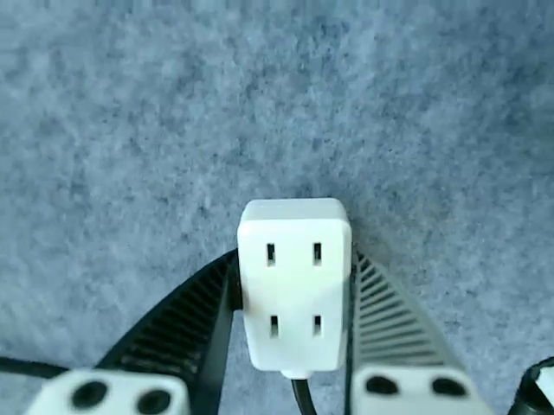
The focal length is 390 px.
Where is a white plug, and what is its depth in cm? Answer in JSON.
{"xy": [295, 241], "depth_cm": 11.0}
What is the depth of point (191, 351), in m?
0.087
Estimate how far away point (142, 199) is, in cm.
12.4
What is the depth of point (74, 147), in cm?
11.6
